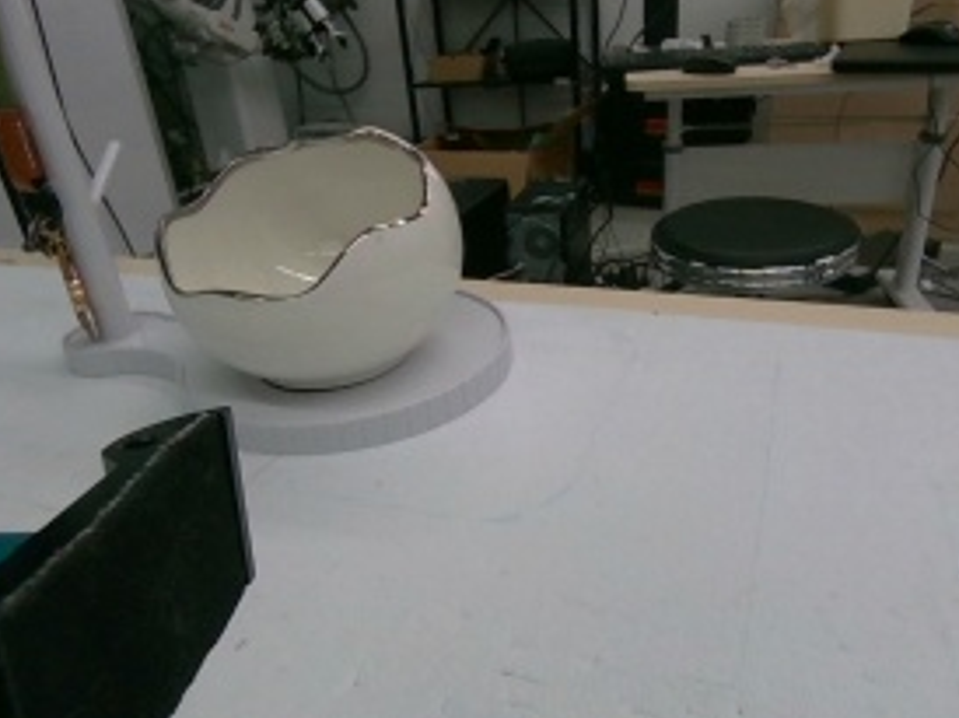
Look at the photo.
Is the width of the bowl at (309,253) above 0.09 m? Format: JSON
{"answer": true}
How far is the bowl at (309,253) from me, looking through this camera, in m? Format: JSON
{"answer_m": 0.389}
